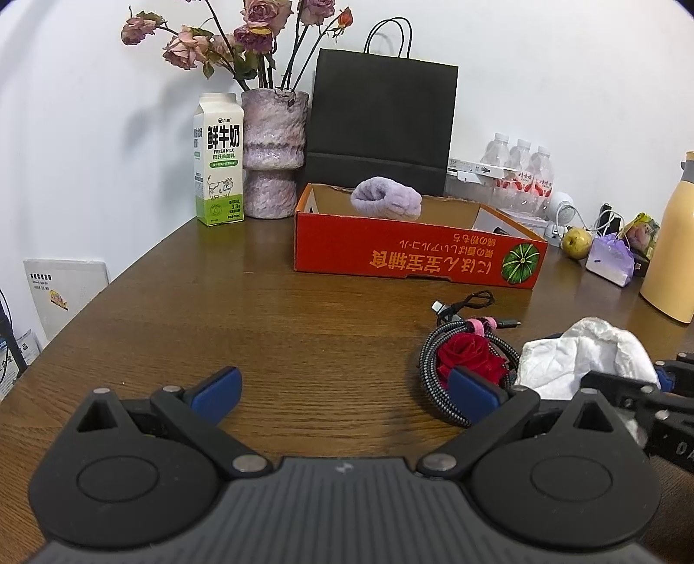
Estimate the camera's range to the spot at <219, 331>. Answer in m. 0.257m
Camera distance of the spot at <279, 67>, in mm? 538mm
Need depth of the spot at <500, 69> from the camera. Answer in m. 0.540m
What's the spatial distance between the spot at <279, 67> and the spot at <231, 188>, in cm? 28.6cm
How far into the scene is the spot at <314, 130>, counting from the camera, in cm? 51.0cm
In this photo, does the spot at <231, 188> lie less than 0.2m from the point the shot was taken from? no
